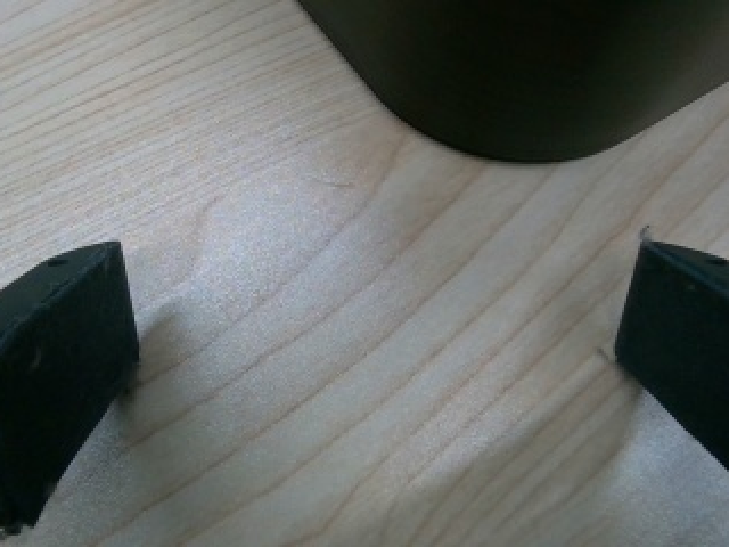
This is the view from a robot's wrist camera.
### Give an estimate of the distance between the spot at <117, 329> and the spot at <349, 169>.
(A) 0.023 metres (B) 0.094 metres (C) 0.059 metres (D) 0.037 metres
C

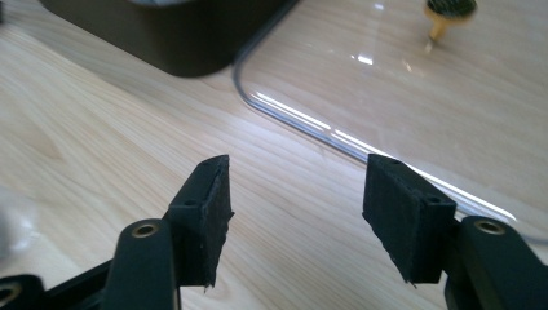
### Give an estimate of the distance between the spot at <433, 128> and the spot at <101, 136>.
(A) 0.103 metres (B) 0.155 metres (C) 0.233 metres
C

